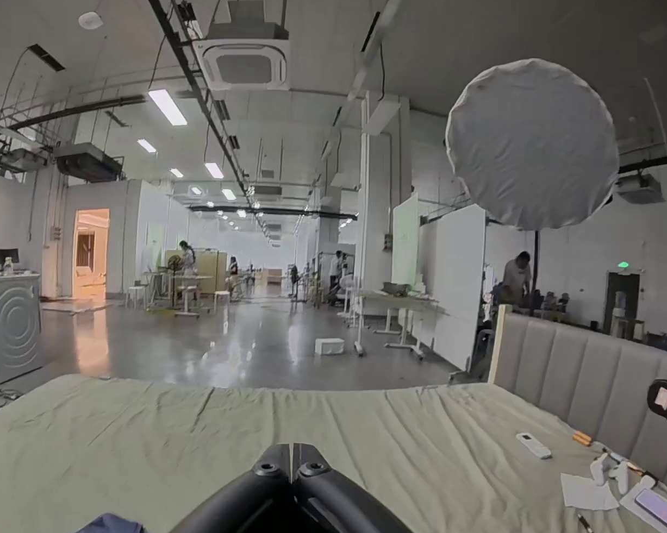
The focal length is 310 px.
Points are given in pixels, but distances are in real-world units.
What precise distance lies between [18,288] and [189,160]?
6.738m

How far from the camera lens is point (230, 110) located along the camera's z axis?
700.4 centimetres

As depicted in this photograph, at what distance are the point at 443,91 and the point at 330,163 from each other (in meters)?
3.484

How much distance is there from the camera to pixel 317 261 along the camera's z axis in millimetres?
8006

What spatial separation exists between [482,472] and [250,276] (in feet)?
23.876

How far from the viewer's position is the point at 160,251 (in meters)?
7.056

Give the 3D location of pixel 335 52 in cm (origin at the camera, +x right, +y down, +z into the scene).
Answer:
(18.1, -411.9, 513.0)

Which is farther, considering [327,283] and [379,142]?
[327,283]

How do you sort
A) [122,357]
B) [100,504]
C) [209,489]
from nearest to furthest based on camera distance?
[100,504] → [209,489] → [122,357]

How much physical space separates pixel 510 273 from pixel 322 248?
4.910 metres

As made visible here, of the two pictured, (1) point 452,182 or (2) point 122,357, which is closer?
(2) point 122,357

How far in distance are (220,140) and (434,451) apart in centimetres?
652.1

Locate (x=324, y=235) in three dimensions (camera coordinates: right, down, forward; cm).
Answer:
(-23.2, -81.5, 811.2)

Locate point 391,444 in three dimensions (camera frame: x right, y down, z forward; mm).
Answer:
(177, 490, 767)

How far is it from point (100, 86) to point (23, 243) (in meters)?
3.991

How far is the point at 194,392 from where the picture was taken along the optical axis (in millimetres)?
991

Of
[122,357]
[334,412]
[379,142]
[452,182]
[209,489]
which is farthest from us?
[452,182]

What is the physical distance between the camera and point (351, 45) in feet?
16.092

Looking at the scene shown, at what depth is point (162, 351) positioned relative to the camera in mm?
3029

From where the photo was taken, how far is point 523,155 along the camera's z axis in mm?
1209

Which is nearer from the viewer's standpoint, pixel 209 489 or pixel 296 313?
pixel 209 489

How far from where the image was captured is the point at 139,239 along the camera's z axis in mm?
6249

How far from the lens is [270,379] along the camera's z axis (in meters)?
2.556
